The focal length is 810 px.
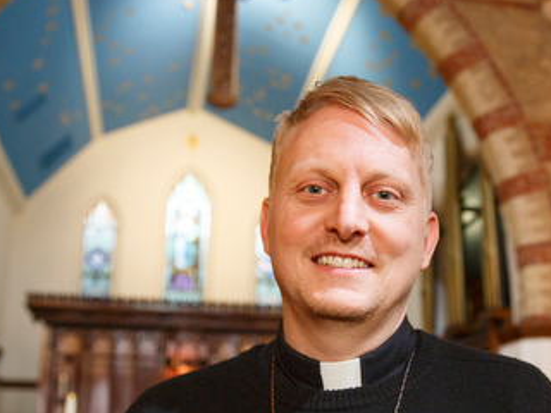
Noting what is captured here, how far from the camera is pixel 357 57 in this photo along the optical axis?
37.4 ft

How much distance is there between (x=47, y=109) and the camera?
13.2 meters

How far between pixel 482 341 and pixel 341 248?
7344 millimetres

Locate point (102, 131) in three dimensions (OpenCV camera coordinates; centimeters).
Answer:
(-326, -140, 1591)

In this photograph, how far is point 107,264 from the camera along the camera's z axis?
15568 millimetres

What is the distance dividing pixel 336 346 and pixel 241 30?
1189cm

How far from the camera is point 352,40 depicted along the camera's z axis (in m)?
11.2

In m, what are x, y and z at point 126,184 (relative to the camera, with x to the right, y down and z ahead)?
(-2.84, -0.39, 15.99)

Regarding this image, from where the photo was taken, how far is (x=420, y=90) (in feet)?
36.5

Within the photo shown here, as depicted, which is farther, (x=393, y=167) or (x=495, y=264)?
(x=495, y=264)

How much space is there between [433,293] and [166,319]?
3.88 m

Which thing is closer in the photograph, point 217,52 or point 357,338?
point 357,338

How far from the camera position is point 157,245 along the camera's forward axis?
15664mm

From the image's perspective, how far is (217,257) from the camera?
51.3 ft

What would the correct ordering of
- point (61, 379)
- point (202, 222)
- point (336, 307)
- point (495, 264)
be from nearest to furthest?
point (336, 307), point (495, 264), point (61, 379), point (202, 222)

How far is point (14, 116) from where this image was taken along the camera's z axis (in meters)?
12.5

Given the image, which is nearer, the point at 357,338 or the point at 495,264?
the point at 357,338

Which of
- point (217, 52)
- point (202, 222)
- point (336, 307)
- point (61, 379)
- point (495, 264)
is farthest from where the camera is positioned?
point (202, 222)

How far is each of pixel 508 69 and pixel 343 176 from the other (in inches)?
281

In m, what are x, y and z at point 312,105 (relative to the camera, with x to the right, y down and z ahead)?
(0.06, -0.15, 1.22)

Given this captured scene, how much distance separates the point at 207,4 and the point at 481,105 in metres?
6.03

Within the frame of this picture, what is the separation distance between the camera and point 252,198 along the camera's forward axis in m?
16.1

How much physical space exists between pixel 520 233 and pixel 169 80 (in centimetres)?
894
